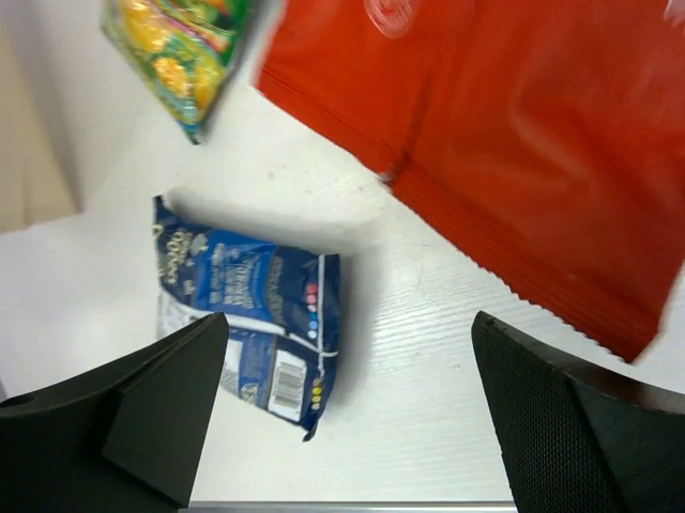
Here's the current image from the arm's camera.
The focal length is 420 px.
Depth estimate for the point at (177, 485), please. I need it in metres. A rough figure will do. Number only. -> 0.11
Which one is deeper in the image, the point at (515, 384) or the point at (309, 383)? -> point at (309, 383)
The point at (228, 425) and the point at (443, 491): which one is nearer to the camera? -> point at (443, 491)
